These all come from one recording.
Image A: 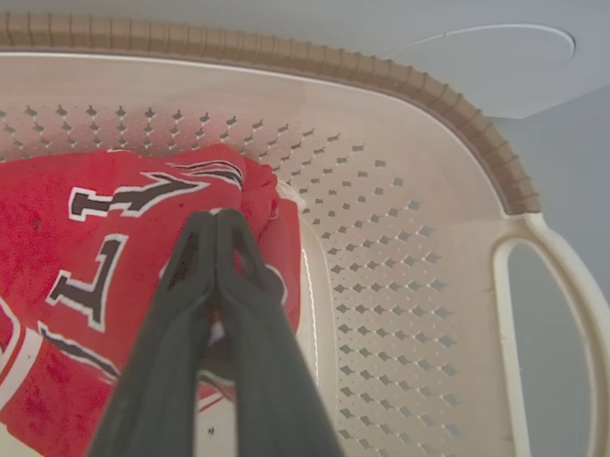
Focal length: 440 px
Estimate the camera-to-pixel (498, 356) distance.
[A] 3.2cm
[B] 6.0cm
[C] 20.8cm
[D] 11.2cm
C
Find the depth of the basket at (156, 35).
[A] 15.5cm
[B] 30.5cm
A
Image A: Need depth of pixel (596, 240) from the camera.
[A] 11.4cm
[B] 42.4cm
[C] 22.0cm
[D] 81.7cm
B
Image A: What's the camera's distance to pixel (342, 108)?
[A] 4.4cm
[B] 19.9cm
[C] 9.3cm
B
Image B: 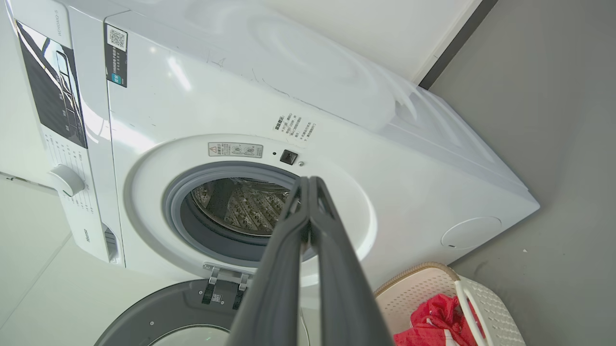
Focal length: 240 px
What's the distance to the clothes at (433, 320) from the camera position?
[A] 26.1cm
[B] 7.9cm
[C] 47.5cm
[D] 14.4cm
C
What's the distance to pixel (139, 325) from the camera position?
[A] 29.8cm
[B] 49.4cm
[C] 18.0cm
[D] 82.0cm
B
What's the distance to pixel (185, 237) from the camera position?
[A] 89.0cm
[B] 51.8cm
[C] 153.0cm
B
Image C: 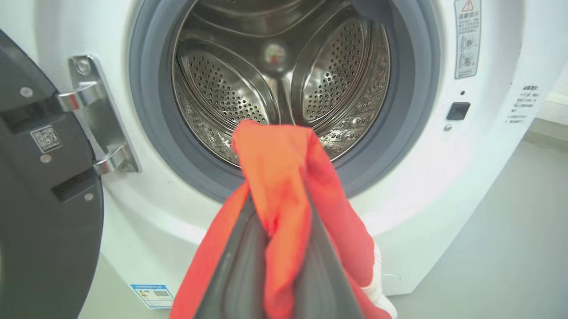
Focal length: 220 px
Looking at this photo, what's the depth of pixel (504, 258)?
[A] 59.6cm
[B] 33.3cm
A
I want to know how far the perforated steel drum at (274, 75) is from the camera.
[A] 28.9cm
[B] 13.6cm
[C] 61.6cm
C
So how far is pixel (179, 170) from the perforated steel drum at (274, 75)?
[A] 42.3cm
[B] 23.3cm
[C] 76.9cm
A
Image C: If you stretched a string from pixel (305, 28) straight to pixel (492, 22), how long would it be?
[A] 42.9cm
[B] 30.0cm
A
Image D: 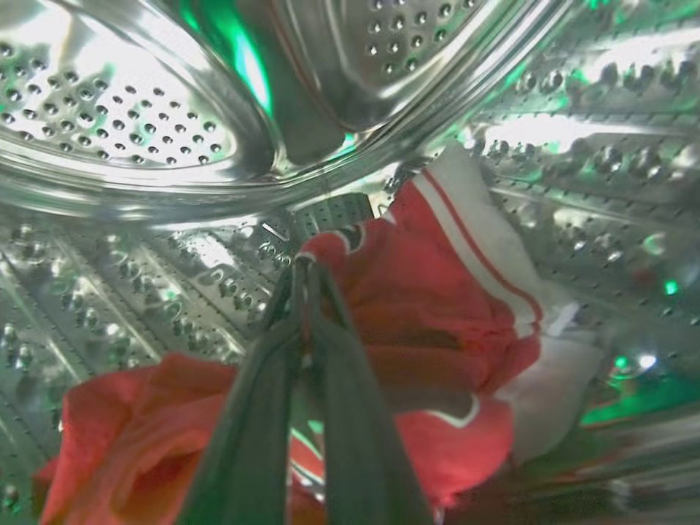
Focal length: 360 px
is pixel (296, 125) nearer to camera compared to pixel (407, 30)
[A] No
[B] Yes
A
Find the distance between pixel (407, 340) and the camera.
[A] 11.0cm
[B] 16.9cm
B
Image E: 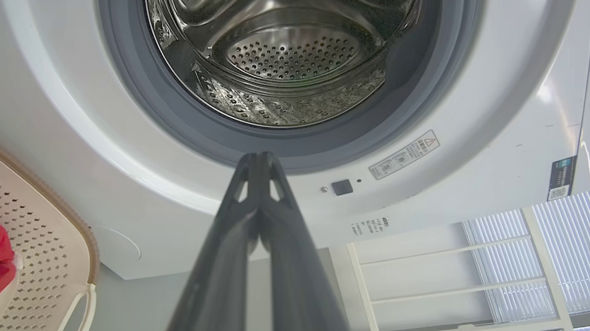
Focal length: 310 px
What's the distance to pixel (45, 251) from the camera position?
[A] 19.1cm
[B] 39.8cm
B
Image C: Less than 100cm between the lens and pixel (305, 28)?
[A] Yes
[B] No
A
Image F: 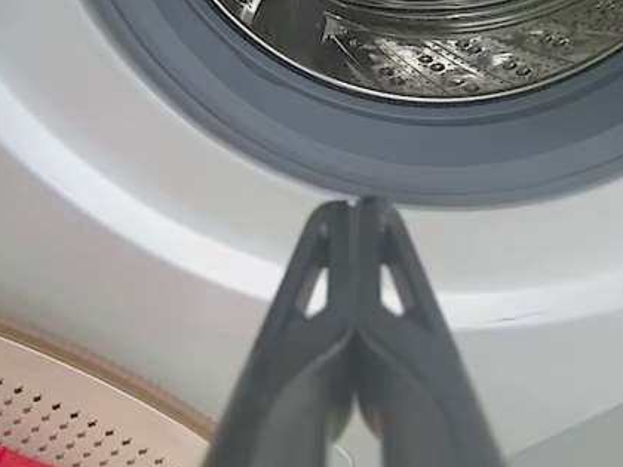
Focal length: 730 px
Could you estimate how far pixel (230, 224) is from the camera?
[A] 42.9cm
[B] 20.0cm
A
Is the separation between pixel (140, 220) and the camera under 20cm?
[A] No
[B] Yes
A
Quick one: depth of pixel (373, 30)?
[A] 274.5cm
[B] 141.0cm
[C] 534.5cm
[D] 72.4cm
D
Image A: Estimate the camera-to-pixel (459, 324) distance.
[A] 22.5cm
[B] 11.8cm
A
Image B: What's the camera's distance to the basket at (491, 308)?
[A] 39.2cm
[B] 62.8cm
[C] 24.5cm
A
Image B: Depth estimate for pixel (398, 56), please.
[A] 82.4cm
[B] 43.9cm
A
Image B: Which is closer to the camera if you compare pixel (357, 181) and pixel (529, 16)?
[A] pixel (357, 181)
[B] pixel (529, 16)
A
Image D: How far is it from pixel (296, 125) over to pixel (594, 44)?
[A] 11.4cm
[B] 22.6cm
B
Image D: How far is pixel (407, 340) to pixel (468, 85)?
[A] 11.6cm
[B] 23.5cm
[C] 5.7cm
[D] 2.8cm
B
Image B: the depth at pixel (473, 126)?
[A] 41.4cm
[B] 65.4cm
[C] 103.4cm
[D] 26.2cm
B
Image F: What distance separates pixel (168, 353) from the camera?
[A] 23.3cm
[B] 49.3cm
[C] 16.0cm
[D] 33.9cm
B
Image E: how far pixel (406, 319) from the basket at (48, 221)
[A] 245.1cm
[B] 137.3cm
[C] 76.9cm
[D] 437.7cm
A
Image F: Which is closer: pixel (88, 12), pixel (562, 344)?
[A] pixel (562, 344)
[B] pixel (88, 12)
B
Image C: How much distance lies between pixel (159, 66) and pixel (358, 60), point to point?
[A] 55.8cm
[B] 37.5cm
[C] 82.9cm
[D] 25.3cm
A
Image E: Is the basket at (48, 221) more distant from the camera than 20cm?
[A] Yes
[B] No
A
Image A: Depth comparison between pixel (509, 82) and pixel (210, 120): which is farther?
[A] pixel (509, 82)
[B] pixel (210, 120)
A
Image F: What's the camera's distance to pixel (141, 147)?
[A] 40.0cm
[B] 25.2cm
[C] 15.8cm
A
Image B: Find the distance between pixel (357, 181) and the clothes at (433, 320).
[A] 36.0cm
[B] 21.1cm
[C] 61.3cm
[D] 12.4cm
A
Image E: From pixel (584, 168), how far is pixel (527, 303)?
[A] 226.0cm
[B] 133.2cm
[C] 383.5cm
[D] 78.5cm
A
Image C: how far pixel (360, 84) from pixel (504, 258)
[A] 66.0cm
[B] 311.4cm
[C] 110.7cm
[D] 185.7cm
A
